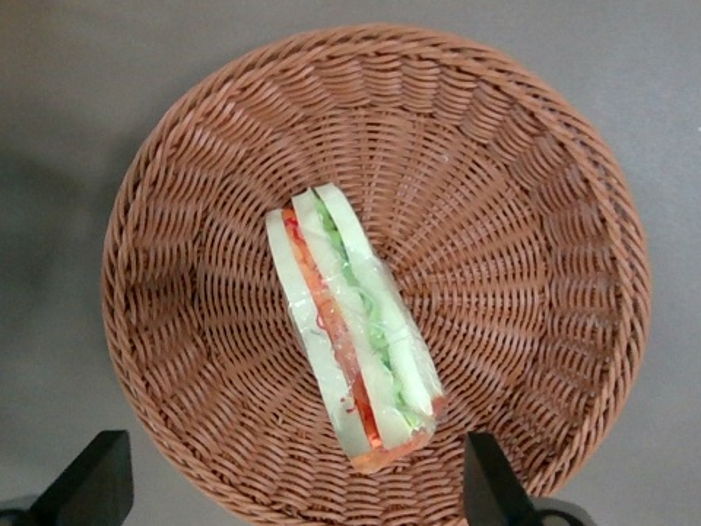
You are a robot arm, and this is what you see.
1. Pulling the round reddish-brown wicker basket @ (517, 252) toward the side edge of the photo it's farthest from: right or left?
left
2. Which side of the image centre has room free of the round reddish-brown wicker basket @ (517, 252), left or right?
left
